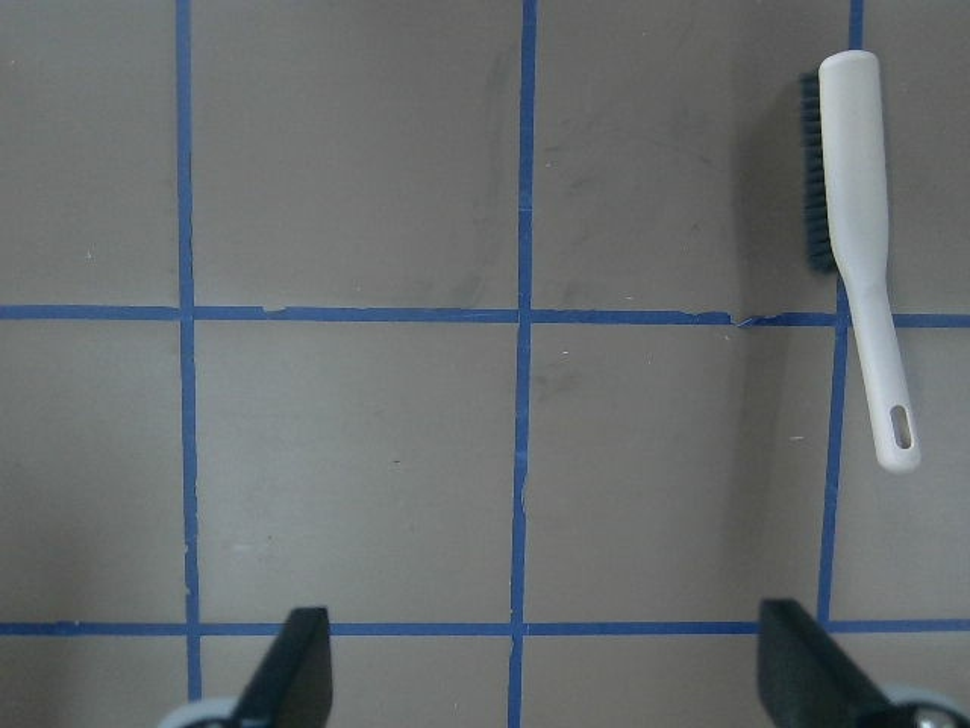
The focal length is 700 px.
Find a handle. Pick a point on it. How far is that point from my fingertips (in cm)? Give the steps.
Where the fingertips would meet: pixel (541, 622), depth ≈ 16.0 cm
Handle: pixel (890, 410), depth ≈ 45.1 cm
Forward = object depth − fingertip depth = 45.1 − 16.0 = 29.1 cm
Right of the fingertips ≈ 24.5 cm
Down from the fingertips ≈ -2.7 cm
Total distance = √(forward² + right² + down²) = √(29.1² + 24.5² + (-2.7)²) = 38.1 cm
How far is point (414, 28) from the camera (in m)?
0.496
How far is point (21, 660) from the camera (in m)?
0.530
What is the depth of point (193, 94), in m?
0.494
